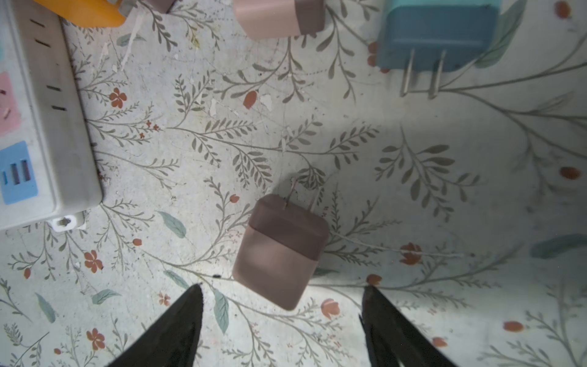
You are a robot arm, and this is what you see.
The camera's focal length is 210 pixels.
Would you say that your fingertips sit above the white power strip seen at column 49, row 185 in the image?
no
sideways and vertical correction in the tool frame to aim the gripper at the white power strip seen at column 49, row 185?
left by 15.0 cm, up by 2.7 cm
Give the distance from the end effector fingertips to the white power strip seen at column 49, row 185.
16.1 cm
